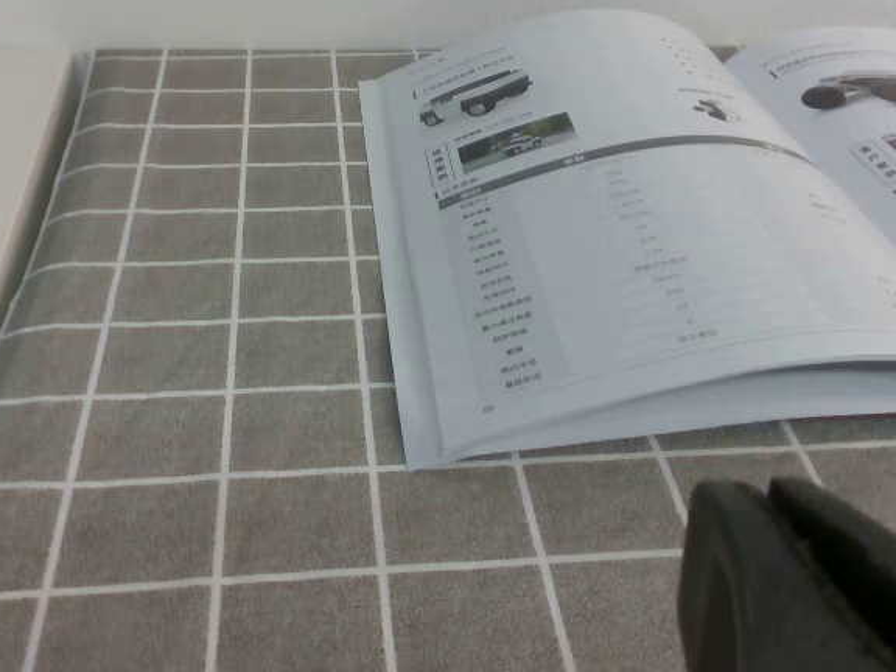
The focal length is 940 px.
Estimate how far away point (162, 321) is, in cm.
37.9
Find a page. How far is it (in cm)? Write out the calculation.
Location: (624, 237)
Endpoints: (407, 256), (815, 166)
Size in pixels = √((815 - 407)² + (256 - 166)²) = 418 px
Actual size ≈ 18.3 cm
Depth = focal length · actual size / size in pixels = 940 · 18.3 / 418 = 41.2 cm
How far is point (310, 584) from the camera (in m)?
0.286
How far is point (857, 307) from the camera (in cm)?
33.7
